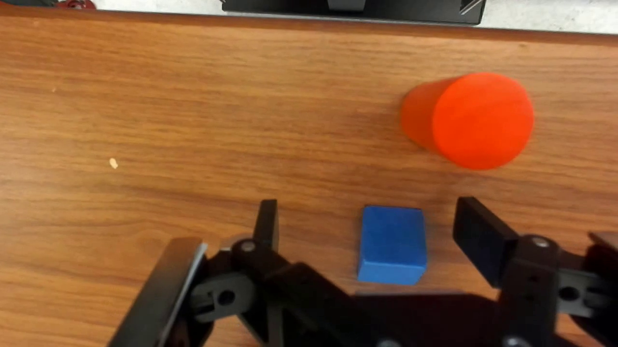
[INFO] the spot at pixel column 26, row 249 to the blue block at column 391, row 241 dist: 8.0 inches
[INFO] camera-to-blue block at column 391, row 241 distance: 6.5 inches
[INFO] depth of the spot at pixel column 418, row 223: 6.6 inches
